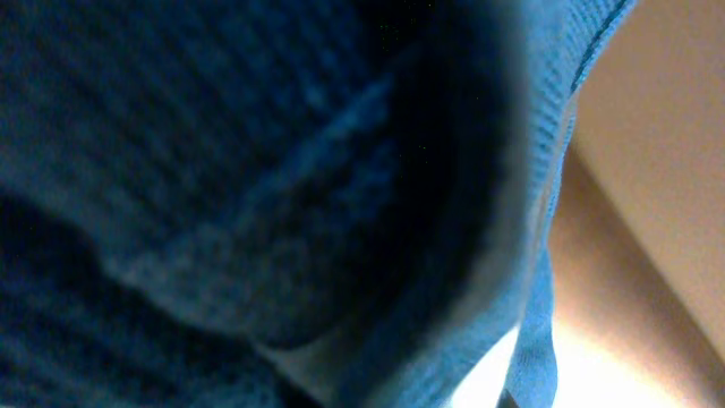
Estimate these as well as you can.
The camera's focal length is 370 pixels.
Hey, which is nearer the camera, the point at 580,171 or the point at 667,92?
the point at 667,92
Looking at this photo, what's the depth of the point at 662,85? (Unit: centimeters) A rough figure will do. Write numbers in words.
forty-five centimetres
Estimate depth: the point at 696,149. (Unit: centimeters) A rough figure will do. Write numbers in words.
forty-five centimetres
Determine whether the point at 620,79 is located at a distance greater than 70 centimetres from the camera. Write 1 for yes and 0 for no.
0
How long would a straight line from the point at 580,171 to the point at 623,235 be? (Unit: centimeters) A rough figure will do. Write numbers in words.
eleven centimetres
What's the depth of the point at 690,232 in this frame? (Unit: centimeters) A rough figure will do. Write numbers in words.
forty-nine centimetres
